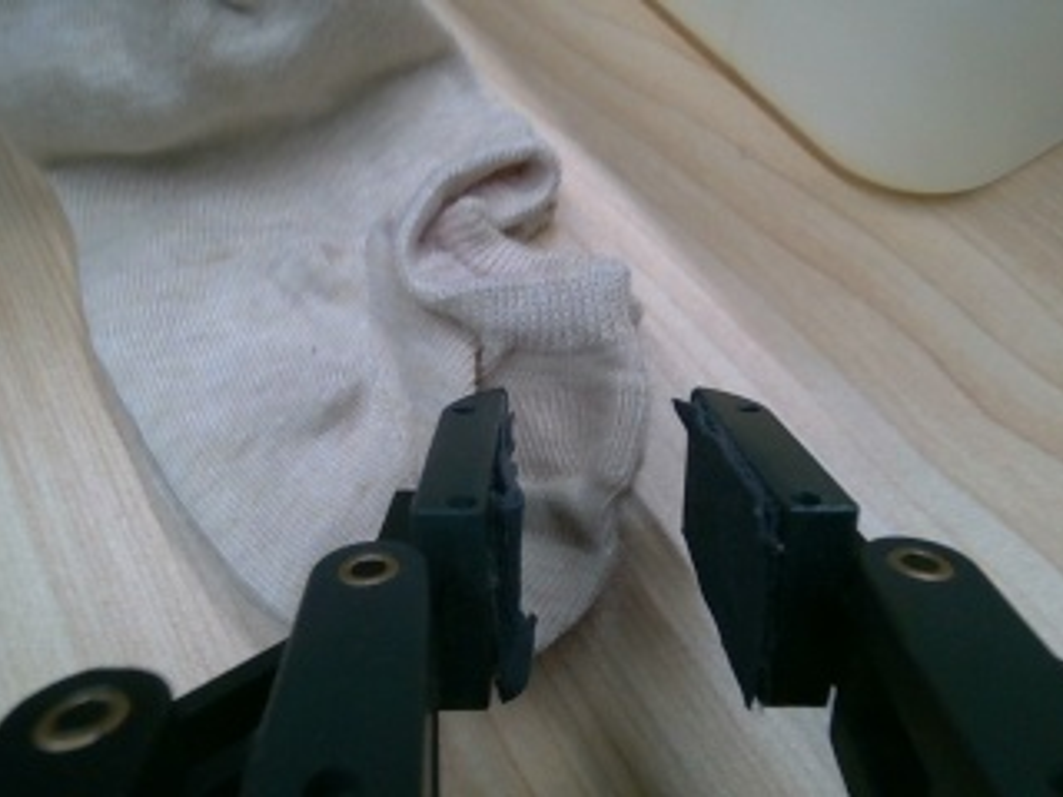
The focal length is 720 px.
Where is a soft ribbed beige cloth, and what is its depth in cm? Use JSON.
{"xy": [307, 190], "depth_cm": 13.2}
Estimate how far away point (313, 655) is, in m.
0.052
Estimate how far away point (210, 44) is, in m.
0.124
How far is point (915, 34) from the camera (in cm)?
12.0
